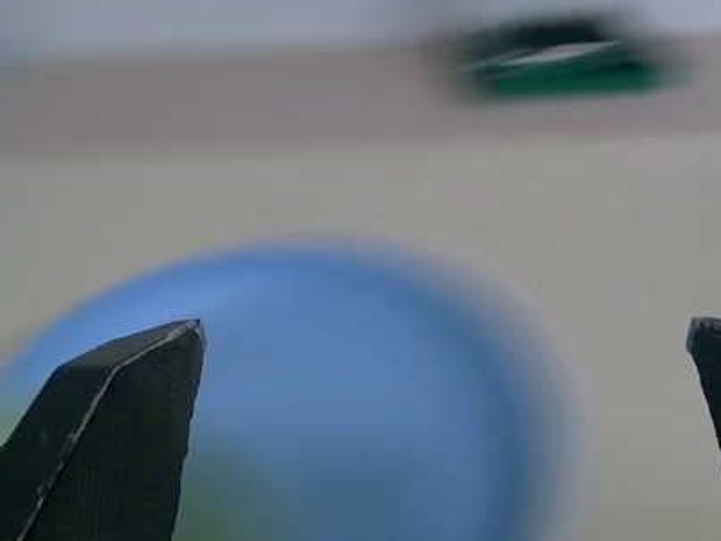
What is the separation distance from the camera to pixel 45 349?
253 mm

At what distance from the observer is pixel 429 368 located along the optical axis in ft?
0.847

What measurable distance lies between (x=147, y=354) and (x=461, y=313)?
20.0cm

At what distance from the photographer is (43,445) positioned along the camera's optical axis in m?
0.065

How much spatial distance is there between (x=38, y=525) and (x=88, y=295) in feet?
0.884

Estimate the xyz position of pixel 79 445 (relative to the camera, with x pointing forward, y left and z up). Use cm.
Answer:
(6.5, 2.6, -1.6)

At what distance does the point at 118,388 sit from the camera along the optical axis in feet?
0.245

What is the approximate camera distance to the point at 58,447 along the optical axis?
0.064 m

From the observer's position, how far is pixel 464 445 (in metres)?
0.226

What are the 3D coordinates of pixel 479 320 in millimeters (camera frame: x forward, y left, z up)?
(268, -45, -19)

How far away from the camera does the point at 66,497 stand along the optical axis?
0.207 ft

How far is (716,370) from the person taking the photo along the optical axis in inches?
3.65

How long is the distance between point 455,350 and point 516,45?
339mm

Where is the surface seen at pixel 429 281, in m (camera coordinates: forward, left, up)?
(0.286, -0.028, -0.004)

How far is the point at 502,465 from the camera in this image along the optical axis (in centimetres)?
21.6
